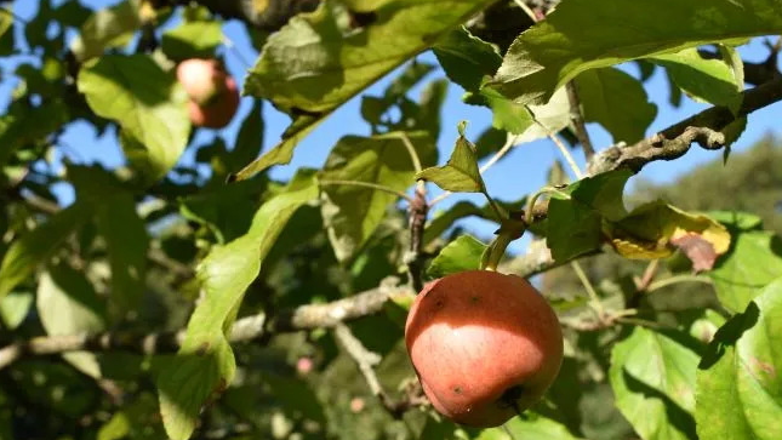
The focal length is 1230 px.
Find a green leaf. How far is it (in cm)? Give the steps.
Location: (220, 313)
Endpoints: (166, 432), (300, 172)
Span in the image = √((300 − 166)² + (432 − 172)²) = 292 px
Actual span ≈ 12.1 cm
Depth = focal length × actual span ÷ span in the image = 1230 × 12.1 ÷ 292 = 51.0 cm
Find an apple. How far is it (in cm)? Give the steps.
Location: (483, 346)
Endpoints: (431, 283), (531, 404)
Span in the image = √((531 − 431)² + (404 − 283)²) = 157 px
Actual span ≈ 6.2 cm
Depth = focal length × actual span ÷ span in the image = 1230 × 6.2 ÷ 157 = 48.6 cm
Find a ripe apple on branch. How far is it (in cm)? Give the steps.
Location: (209, 92)
Endpoints: (193, 58), (224, 126)
Span in the image = √((224 − 193)² + (126 − 58)²) = 75 px
Actual span ≈ 5.5 cm
Depth = focal length × actual span ÷ span in the image = 1230 × 5.5 ÷ 75 = 90.2 cm
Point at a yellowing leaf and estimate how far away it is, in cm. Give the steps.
Location: (663, 232)
Endpoints: (604, 233), (728, 232)
Span in the image = √((728 − 604)² + (233 − 232)²) = 124 px
Actual span ≈ 5.2 cm
Depth = focal length × actual span ÷ span in the image = 1230 × 5.2 ÷ 124 = 51.6 cm
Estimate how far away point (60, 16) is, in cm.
98.6
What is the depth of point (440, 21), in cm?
39.4
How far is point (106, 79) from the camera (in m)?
0.716
